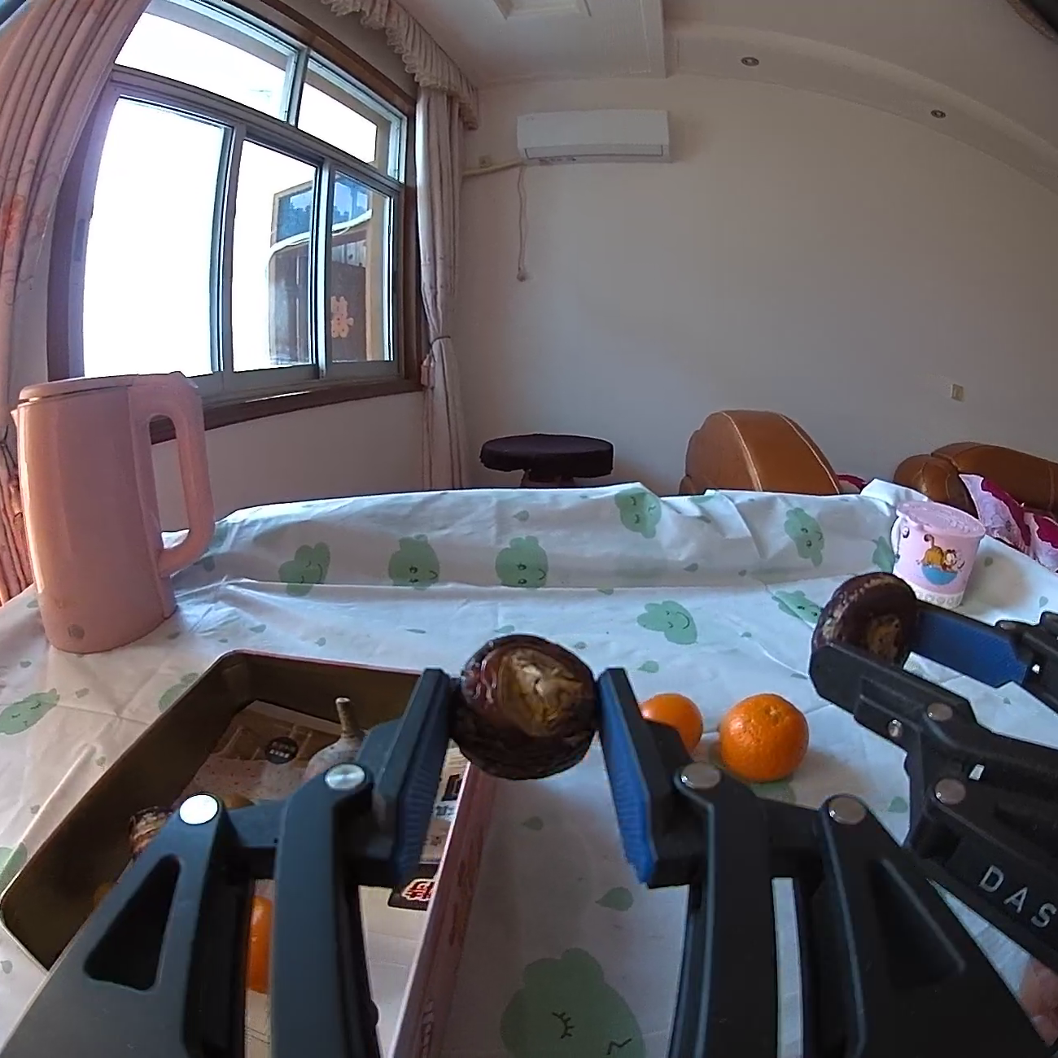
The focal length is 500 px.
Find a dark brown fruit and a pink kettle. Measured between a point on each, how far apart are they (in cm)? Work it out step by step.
Dark brown fruit: pixel (526, 709), depth ≈ 10.7 cm
Pink kettle: pixel (107, 513), depth ≈ 28.2 cm
Gap in the image plane ≈ 32.7 cm
Depth gap = 28.2 - 10.7 = 17.5 cm
Total distance = √(gap in the image plane² + depth gap²) = √(32.7² + 17.5²) = 37.1 cm
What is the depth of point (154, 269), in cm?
88.4
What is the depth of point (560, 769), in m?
0.112
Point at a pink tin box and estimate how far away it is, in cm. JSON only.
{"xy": [131, 758], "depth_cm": 15.0}
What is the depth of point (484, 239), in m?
2.240
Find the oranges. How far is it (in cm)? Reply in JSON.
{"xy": [763, 737], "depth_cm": 19.9}
